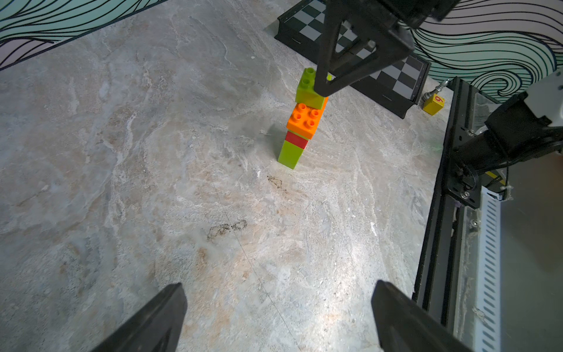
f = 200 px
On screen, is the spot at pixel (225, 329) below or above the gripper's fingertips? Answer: below
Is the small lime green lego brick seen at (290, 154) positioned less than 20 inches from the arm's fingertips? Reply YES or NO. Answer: YES
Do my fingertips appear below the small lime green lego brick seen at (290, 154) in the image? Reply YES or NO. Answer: YES
